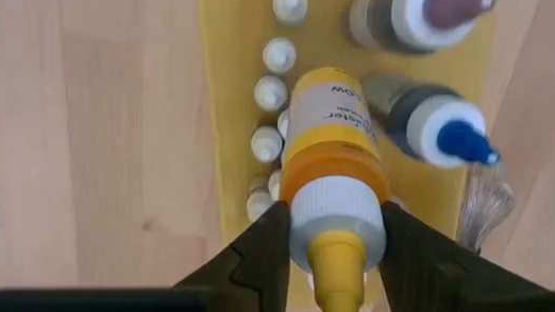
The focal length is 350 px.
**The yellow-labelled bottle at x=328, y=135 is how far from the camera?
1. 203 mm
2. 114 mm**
2

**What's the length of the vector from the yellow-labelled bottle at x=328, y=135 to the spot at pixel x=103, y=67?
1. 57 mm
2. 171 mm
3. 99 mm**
2

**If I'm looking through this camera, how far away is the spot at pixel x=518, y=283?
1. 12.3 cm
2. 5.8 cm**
2

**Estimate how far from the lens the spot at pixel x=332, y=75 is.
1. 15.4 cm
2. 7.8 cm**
1

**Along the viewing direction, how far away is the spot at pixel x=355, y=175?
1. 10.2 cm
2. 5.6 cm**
1

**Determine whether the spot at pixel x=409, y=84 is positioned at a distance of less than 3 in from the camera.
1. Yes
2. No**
2

